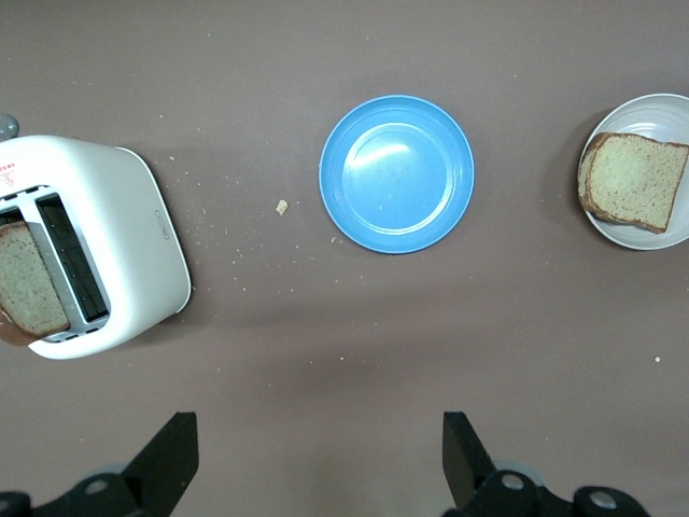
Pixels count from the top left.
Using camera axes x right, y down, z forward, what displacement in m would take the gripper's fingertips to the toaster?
(-0.240, -0.122, 0.237)

